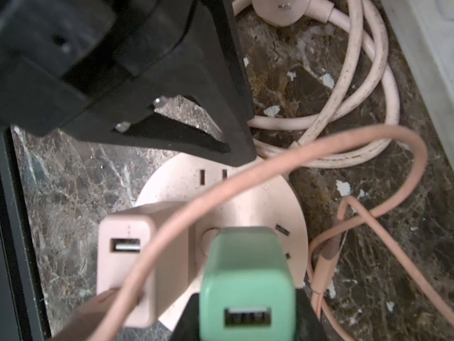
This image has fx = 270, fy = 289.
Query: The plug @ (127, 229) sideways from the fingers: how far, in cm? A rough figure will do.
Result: left 5
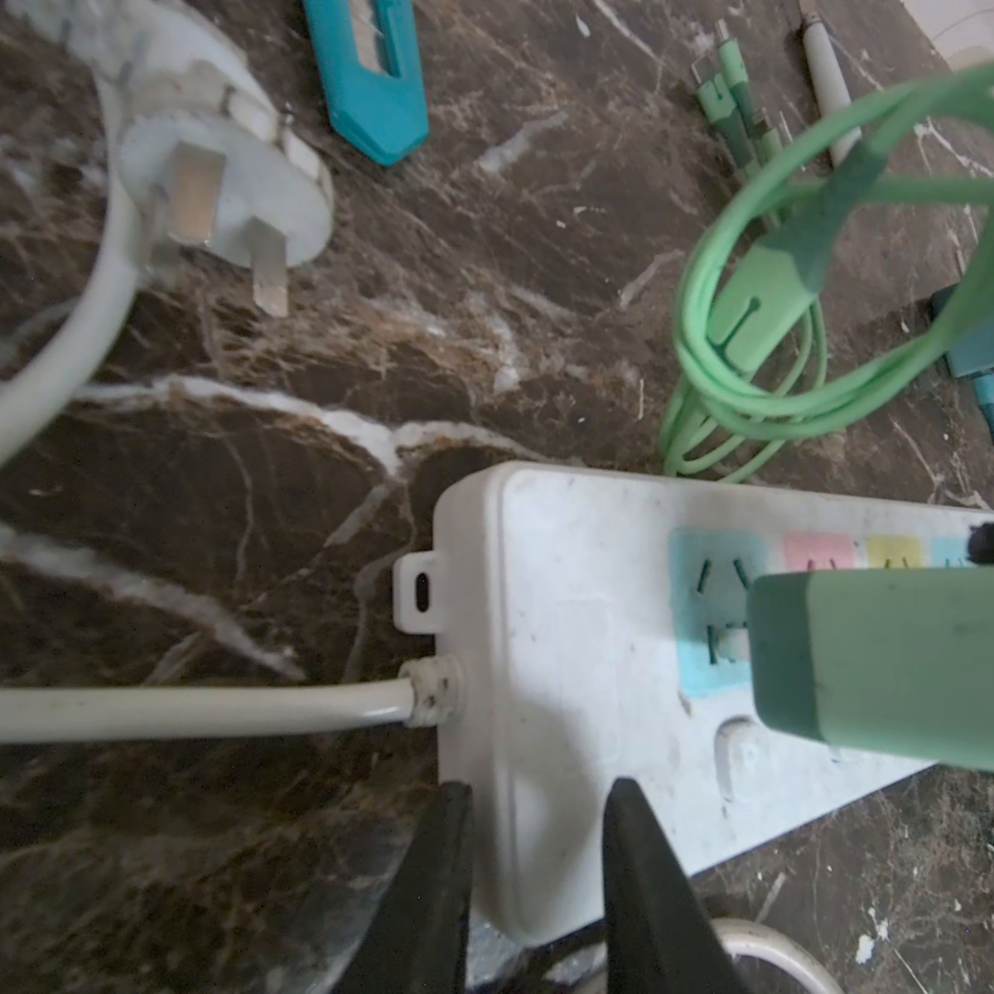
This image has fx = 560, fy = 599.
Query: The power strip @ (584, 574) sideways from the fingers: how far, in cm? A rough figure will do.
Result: right 1
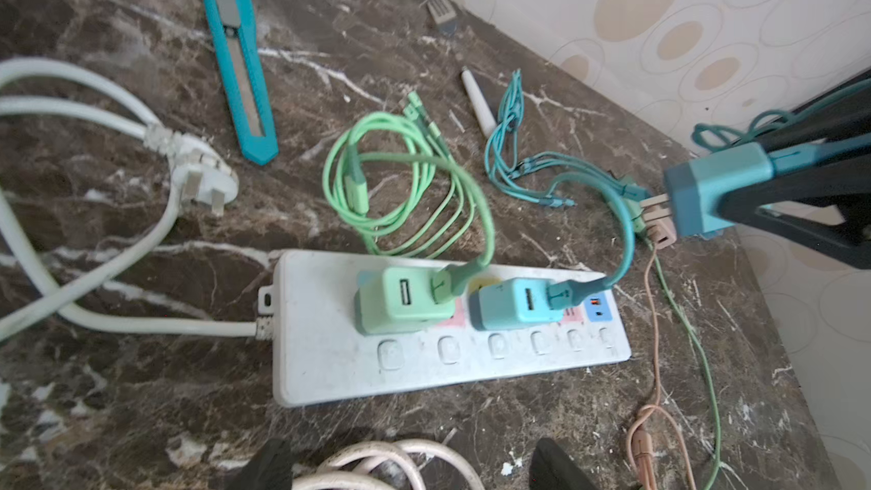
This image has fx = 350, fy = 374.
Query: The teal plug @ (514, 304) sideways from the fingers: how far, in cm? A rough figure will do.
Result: right 6
